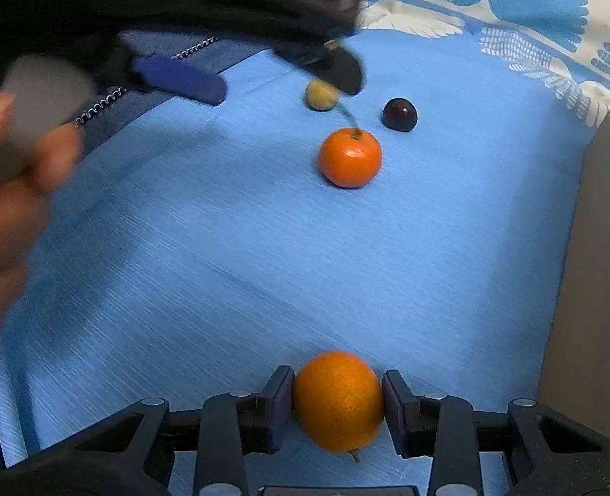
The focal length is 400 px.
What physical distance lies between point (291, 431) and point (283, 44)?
0.480 feet

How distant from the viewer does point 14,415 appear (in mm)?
136

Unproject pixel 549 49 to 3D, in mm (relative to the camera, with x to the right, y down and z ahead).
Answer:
(303, -265, 399)

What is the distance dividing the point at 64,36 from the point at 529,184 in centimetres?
29.4

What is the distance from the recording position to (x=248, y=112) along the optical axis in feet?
0.964

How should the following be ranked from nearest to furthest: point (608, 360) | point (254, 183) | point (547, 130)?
point (608, 360) < point (254, 183) < point (547, 130)

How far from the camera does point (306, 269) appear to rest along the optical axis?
0.684 ft

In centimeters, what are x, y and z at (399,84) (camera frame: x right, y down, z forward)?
(8.1, -14.7, 33.0)

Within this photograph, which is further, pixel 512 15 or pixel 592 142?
pixel 512 15

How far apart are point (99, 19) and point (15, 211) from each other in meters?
0.058

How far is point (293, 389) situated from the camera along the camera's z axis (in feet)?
0.424

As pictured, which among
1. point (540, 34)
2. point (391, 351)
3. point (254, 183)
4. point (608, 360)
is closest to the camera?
point (608, 360)

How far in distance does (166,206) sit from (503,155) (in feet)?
0.809

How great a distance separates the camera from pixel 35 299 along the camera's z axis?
18.2 cm

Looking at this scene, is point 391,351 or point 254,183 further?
point 254,183

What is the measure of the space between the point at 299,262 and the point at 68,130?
5.36 inches

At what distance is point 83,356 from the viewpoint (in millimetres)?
170

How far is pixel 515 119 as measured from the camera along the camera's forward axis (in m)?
0.311

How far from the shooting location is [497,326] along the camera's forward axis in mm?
191

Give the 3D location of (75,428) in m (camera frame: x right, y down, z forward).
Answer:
(-0.107, 0.079, 0.148)

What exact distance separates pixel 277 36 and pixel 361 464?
161 millimetres

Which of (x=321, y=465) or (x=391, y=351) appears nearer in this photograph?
(x=321, y=465)

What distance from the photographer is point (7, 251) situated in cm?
9.0
